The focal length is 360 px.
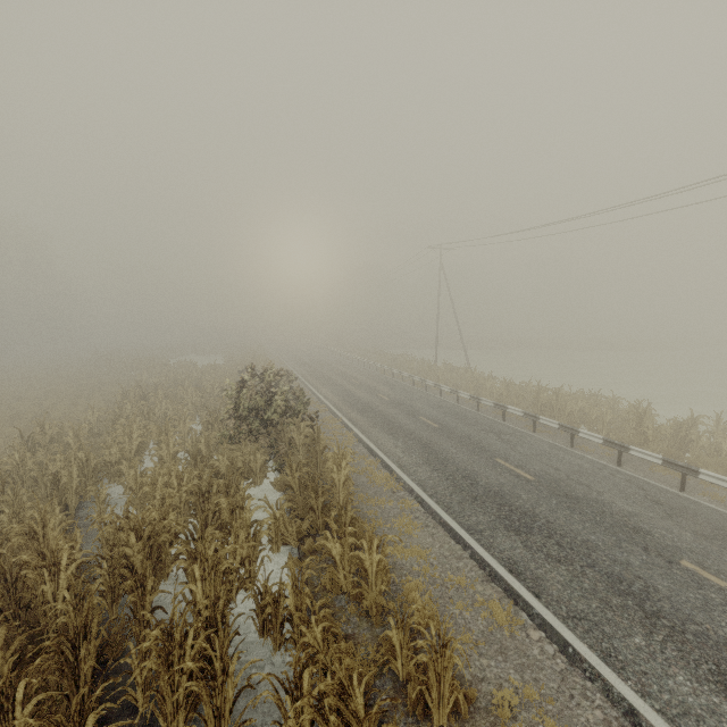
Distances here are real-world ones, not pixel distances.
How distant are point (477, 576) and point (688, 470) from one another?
26.5 feet

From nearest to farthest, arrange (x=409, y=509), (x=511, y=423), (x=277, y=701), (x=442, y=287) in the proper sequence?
1. (x=277, y=701)
2. (x=409, y=509)
3. (x=511, y=423)
4. (x=442, y=287)

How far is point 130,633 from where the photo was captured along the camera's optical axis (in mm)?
5617

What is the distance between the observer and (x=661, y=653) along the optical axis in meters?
5.62

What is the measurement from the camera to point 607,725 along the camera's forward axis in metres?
4.83

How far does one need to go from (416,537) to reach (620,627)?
13.6ft

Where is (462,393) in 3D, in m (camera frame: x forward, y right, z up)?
(21.30, 5.82, -1.76)

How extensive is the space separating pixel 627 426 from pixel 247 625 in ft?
53.7

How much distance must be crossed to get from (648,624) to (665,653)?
0.55 meters

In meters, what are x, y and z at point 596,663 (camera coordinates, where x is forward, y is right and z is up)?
(5.52, 3.55, -4.57)

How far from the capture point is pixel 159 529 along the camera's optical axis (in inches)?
279

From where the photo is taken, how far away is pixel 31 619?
20.0 feet

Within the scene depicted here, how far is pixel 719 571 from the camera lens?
24.0 ft

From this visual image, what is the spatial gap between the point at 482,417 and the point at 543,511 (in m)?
9.39

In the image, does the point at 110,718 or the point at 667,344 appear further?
the point at 667,344

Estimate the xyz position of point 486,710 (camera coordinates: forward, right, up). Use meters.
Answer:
(5.02, 1.70, -4.80)

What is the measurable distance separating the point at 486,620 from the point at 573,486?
615cm

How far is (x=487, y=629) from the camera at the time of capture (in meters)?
6.32

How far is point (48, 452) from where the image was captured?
1271 centimetres

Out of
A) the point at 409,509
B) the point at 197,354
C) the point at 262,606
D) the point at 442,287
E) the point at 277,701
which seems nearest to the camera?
the point at 277,701

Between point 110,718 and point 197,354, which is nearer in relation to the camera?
point 110,718

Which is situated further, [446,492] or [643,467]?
[643,467]
